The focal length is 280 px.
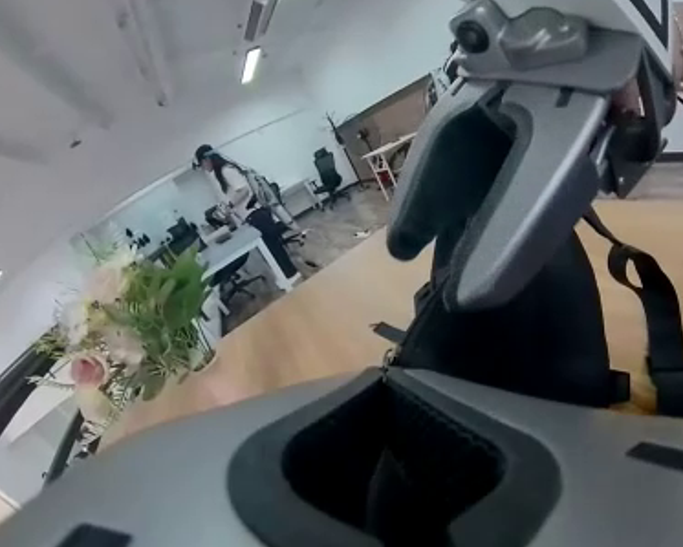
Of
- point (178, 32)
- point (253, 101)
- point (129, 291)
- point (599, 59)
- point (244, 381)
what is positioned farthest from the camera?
point (253, 101)

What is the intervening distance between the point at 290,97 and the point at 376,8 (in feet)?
8.461

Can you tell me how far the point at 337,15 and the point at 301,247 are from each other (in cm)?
357.1

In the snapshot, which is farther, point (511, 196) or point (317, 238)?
point (317, 238)

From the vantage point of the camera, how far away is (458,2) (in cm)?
187.6

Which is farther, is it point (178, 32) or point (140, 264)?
point (178, 32)

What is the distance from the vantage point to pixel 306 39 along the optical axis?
383.9 centimetres

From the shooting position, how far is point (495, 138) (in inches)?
4.73

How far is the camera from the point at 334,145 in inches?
205.88

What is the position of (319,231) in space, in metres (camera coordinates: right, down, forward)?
(-0.345, -0.645, 4.236)

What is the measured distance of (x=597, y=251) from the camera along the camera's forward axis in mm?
316

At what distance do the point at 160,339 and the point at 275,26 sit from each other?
464.9 cm

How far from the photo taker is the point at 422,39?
249.2 centimetres

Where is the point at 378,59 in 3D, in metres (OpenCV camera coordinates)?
(0.447, -3.007, 3.175)

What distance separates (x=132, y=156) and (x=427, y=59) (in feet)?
17.039

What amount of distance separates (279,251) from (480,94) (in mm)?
2618

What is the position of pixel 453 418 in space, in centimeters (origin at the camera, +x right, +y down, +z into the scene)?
(3.0, 4.1, 7.0)

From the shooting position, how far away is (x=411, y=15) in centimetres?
235.9

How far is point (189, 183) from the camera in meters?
4.837

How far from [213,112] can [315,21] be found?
8.137ft

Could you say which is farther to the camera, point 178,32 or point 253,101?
point 253,101

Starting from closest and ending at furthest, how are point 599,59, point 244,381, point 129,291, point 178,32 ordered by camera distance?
point 599,59 → point 129,291 → point 244,381 → point 178,32

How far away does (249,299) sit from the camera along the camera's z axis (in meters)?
3.124
